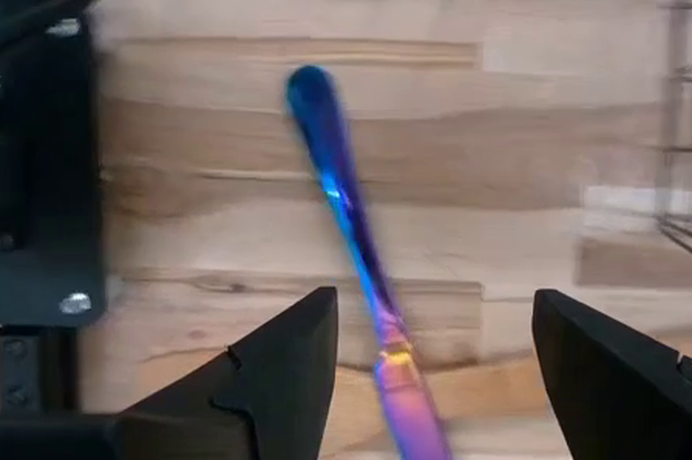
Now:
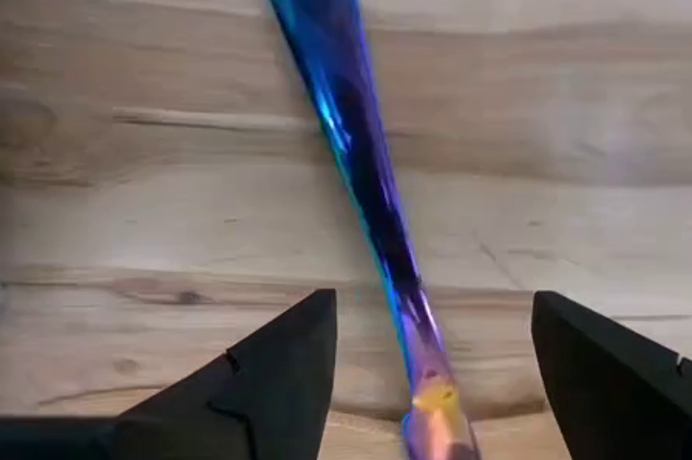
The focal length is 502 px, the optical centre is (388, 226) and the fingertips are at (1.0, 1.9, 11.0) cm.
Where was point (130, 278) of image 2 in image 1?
[202, 275]
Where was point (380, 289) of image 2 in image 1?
[359, 283]
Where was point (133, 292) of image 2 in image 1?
[204, 284]
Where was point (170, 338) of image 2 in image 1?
[225, 315]
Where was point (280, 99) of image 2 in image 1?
[293, 161]
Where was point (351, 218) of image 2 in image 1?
[340, 237]
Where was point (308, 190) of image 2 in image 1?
[311, 218]
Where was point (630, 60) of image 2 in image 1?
[510, 132]
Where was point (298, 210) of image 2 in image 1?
[306, 230]
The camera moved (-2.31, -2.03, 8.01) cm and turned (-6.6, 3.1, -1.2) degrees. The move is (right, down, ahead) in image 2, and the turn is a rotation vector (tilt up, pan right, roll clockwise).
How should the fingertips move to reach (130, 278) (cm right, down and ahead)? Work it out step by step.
Same point in image 1: (202, 275)
Lens distortion: small
Without the rotation = (202, 275) rotated by (6.6, -3.1, 1.2) degrees = (171, 213)
Parallax in y = 213 - 278 = -65 px
Pixels from centre = 213 - 226 = -13 px
Depth = (focal length * move down - pixels from centre * move ahead) / parallax = (502 * (-2.03) - (-13) * 8.01) / (-65) = (-1019.06 - (-104.13)) / (-65) = -914.93 / (-65) = 14.1 cm
Right of the camera = (x - centre x) * depth / focal length = (130 - 388) * 14.1 / 502 = -7.2 cm
Down from the camera = (y - centre y) * depth / focal length = (278 - 226) * 14.1 / 502 = 1.5 cm
From the fingertips = (right, down, depth) - fingertips = (-7.2, 1.5, 14.1) - (1.0, 1.9, 11.0) = (-8.2, -0.4, 3.1) cm
Between the fingers? no
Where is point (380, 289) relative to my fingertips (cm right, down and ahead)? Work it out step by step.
Same point in image 1: (359, 283)
Lens distortion: small
Without the rotation = (359, 283) rotated by (6.6, -3.1, 1.2) degrees = (331, 224)
Parallax in y = 224 - 289 = -65 px
Pixels from centre = 224 - 226 = -2 px
Depth = (focal length * move down - pixels from centre * move ahead) / parallax = (502 * (-2.03) - (-2) * 8.01) / (-65) = (-1019.06 - (-16.02)) / (-65) = -1003.04 / (-65) = 15.4 cm
Right of the camera = (x - centre x) * depth / focal length = (380 - 388) * 15.4 / 502 = -0.2 cm
Down from the camera = (y - centre y) * depth / focal length = (289 - 226) * 15.4 / 502 = 1.9 cm
From the fingertips = (right, down, depth) - fingertips = (-0.2, 1.9, 15.4) - (1.0, 1.9, 11.0) = (-1.2, 0.0, 4.4) cm
Between the fingers? no
